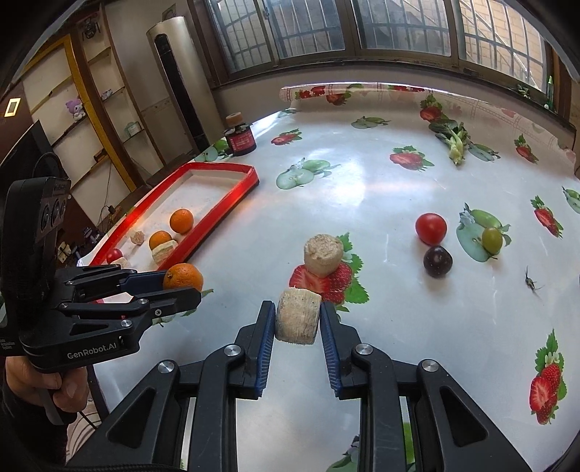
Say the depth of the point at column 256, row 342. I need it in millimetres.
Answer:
Roughly 82 mm from the viewpoint.
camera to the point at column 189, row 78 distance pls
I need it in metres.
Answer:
About 1.296 m.
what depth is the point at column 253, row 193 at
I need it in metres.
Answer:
Roughly 0.324 m.
